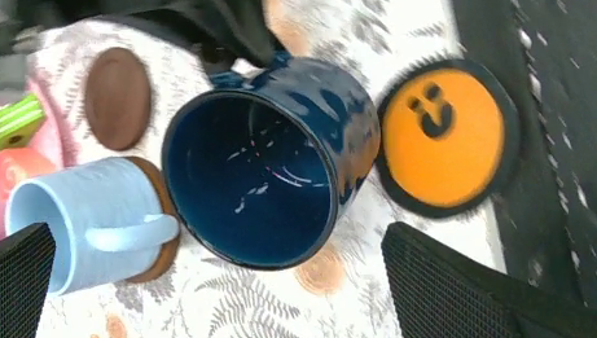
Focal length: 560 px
distance from camera to pixel [175, 216]? 42.1 centimetres.
In three-dimensional space, how far apart are pixel [64, 304] and pixel [319, 258]? 32.1 centimetres.
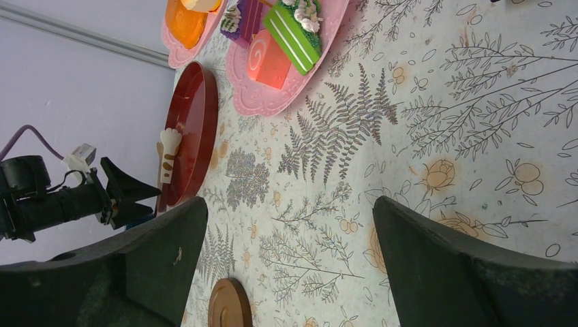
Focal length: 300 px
distance from camera to pixel [152, 232]? 9.5 centimetres.
In three-dimensional space, how far apart are pixel [137, 208] and pixel [16, 56]? 48.1 centimetres.
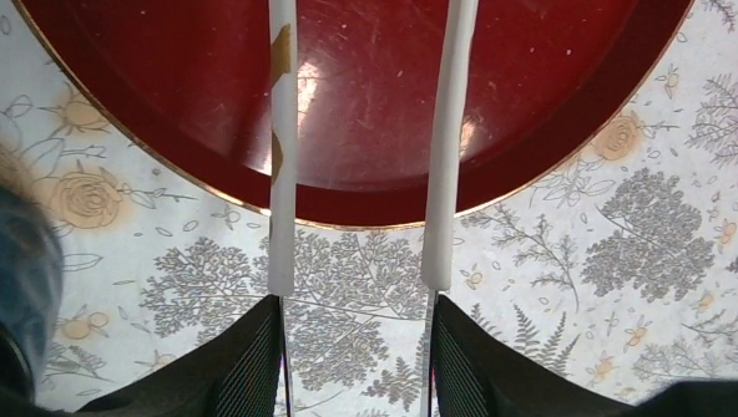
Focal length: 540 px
distance from camera to pixel [461, 350]? 9.9 centimetres.
In three-dimensional space, how far apart are pixel [388, 118] and pixel [16, 183]? 16.2 centimetres.
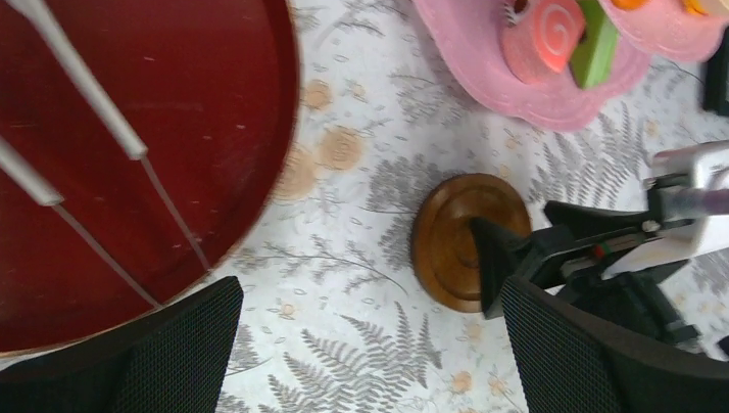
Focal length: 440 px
distance from camera to pixel [204, 145]? 27.1 centimetres.
In three-dimensional space, how far apart are pixel [417, 72] and pixel [78, 216]? 23.7 centimetres.
